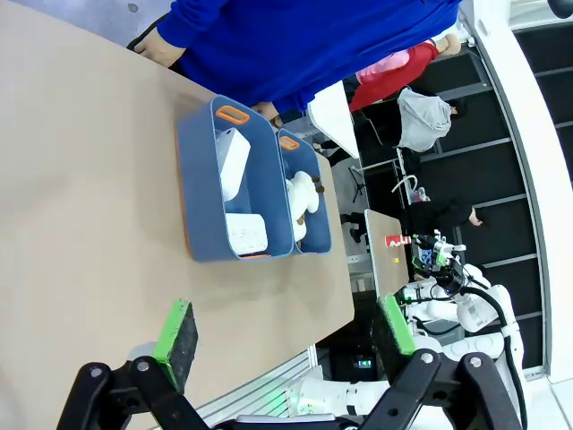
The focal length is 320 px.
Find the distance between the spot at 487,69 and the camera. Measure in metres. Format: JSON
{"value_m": 3.851}
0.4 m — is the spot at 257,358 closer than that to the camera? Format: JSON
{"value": false}
